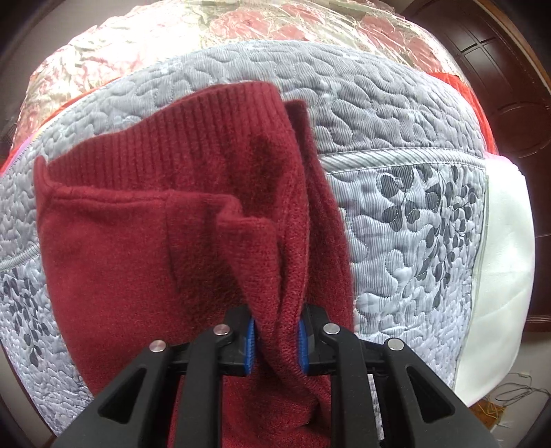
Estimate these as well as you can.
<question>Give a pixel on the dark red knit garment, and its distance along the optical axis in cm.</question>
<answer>(144, 227), 11.8 centimetres</answer>
